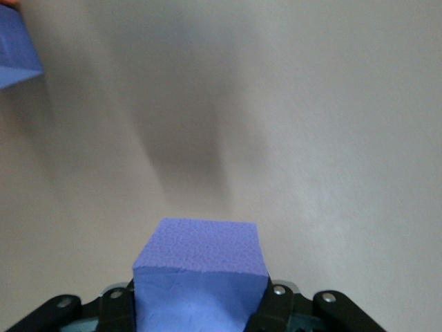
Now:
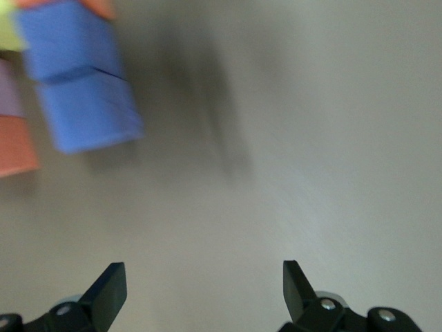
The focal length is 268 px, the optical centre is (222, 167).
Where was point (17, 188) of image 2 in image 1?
out of view
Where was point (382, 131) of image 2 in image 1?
[339, 121]
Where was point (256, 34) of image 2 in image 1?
[189, 17]
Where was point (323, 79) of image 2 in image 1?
[269, 64]
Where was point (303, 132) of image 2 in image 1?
[250, 126]
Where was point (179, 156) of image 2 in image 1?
[120, 158]
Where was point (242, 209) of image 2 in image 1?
[191, 211]
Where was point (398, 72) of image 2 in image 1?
[357, 51]
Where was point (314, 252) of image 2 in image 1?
[270, 252]
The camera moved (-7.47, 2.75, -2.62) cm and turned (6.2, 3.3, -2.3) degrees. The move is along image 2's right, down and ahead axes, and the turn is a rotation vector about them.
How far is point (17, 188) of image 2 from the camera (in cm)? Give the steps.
Same point in image 1: out of view, so can't triangulate
Depth by eye ≈ 31.7 cm
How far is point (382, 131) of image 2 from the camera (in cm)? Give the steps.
Same point in image 1: (339, 121)
Lens distortion: small
Without the rotation = (339, 121) rotated by (-6.2, -3.3, 2.3) degrees = (321, 155)
Parallax in x = 321 - 382 = -61 px
Pixels from centre = 321 - 222 = 99 px
Depth = (focal length × move right - pixels from centre × move ahead) / parallax = (268 × (-7.47) - 99 × (-2.62)) / (-61) = (-2001.96 - (-259.38)) / (-61) = -1742.58 / (-61) = 28.6 cm
